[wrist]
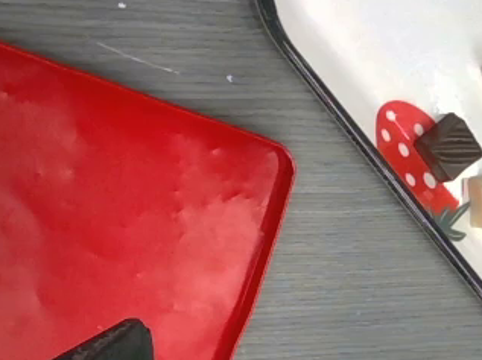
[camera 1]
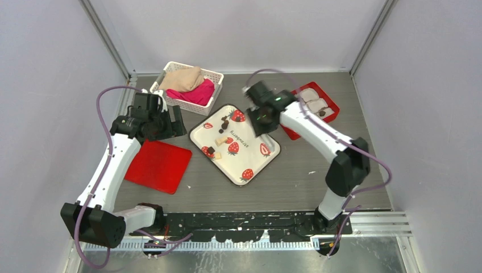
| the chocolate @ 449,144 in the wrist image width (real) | 2.6cm. |
